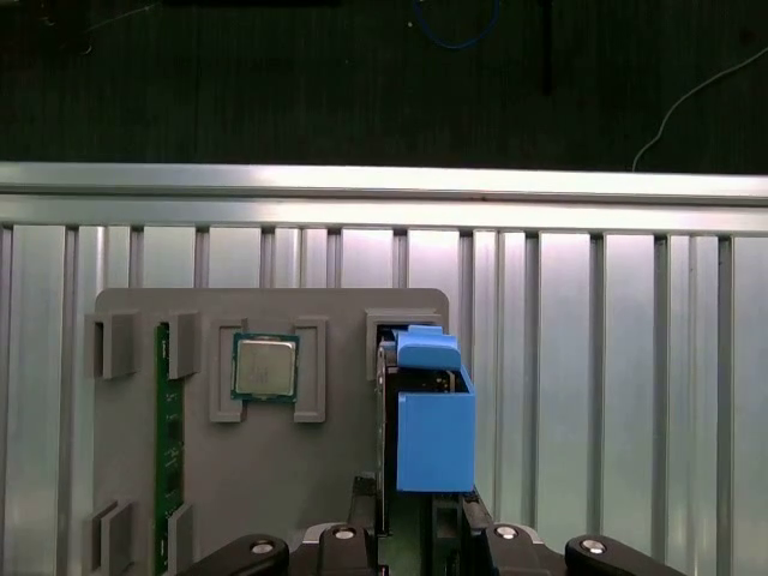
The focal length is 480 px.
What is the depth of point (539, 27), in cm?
111.1
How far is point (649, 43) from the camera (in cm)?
112.1
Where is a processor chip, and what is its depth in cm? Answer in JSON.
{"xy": [265, 366], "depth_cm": 26.1}
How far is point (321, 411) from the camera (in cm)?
26.4
